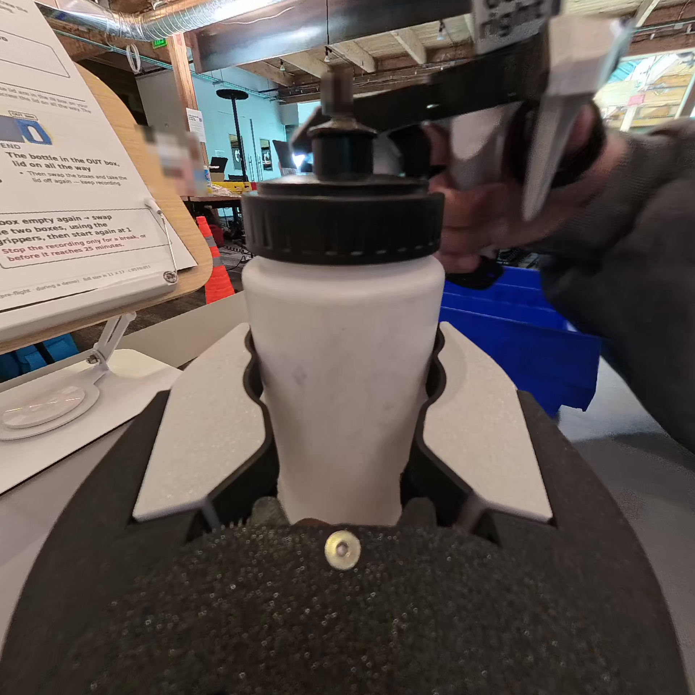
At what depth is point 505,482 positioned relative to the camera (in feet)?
0.208

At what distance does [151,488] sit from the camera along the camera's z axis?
62mm

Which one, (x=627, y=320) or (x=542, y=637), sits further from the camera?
(x=627, y=320)

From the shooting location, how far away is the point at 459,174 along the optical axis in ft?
0.568

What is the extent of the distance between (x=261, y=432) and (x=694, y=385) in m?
0.278

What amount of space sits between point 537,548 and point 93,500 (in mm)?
87

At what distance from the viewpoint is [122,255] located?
0.261 meters

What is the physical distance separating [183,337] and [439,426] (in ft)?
1.548

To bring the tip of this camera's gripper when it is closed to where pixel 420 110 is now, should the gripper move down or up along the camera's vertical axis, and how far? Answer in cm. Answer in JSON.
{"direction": "up", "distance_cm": 11.0}

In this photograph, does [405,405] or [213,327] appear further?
[213,327]

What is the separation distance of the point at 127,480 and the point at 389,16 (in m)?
4.944

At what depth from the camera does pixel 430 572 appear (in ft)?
0.152

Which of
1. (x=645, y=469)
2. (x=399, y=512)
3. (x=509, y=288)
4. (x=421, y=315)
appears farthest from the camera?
(x=509, y=288)

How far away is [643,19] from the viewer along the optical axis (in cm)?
421.9

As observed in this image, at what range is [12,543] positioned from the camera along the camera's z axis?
0.193 meters

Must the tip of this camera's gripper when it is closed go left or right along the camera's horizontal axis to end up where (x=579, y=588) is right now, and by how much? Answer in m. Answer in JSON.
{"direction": "right", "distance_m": 0.039}

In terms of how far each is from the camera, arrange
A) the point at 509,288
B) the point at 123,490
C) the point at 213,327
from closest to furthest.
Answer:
the point at 123,490 → the point at 509,288 → the point at 213,327

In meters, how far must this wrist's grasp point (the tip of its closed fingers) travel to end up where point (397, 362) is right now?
0.056

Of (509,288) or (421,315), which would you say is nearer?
(421,315)

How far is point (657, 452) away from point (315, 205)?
36.3 cm

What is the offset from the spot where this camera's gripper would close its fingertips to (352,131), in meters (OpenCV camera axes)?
(0.003, -0.049, -0.064)

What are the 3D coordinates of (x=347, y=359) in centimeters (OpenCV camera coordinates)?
(0.0, 0.4, 8.7)

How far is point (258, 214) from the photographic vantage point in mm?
79

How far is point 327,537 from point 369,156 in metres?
0.095

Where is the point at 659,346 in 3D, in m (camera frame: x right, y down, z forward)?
(0.214, -0.001, 0.200)

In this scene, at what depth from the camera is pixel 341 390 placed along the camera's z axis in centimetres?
9.3

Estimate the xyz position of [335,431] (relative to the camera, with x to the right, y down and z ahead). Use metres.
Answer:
(-0.004, 0.029, 0.102)
